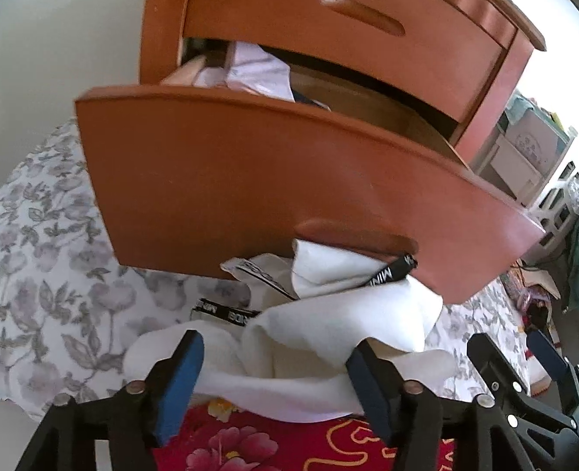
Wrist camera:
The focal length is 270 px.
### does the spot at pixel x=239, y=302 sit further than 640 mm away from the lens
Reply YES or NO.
NO

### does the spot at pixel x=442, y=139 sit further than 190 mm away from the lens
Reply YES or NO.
YES

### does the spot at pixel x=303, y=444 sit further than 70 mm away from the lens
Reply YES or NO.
YES

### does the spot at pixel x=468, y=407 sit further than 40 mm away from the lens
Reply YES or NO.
YES

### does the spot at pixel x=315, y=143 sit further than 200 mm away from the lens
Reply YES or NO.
NO

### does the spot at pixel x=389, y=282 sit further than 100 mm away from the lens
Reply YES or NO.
YES

